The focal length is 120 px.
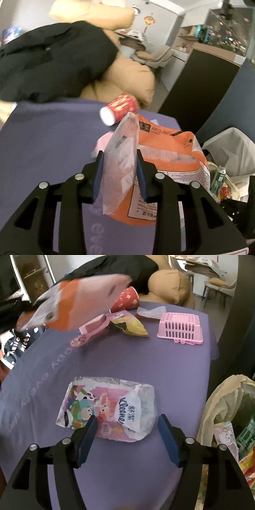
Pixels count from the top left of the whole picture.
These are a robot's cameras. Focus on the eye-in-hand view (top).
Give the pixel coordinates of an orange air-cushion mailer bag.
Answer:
(161, 168)

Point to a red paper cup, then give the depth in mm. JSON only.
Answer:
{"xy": [120, 110], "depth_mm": 286}

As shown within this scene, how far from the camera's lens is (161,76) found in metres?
2.849

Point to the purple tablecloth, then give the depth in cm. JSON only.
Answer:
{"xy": [41, 148], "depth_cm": 19.5}

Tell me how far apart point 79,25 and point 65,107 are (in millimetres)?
527

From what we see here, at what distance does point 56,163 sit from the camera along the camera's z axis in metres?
0.189

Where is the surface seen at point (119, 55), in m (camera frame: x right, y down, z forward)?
(-0.038, -0.405, 0.590)

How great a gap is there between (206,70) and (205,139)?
0.334 m

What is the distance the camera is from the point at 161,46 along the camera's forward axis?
1.821 meters

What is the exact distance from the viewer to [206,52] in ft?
1.441

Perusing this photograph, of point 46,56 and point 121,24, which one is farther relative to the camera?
point 121,24

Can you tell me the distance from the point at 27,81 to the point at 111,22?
749mm

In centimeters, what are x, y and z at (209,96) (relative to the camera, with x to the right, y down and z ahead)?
(35.6, -13.2, 41.6)

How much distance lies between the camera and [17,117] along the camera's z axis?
21.7 centimetres

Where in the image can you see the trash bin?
(233, 154)

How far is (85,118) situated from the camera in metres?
0.298

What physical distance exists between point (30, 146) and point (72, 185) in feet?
0.677

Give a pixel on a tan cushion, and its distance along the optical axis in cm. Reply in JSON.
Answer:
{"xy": [130, 78], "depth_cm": 46.6}

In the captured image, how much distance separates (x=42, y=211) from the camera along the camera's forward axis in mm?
39

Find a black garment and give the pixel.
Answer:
(49, 60)

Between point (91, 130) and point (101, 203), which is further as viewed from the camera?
point (91, 130)

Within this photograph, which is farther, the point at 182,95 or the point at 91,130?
the point at 182,95

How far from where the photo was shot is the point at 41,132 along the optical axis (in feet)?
0.726
